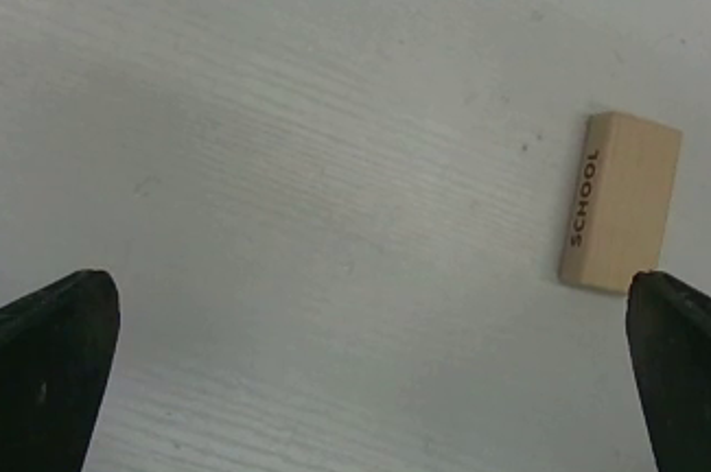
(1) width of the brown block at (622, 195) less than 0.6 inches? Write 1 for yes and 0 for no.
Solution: 0
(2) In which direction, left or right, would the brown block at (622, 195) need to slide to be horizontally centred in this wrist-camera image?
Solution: left
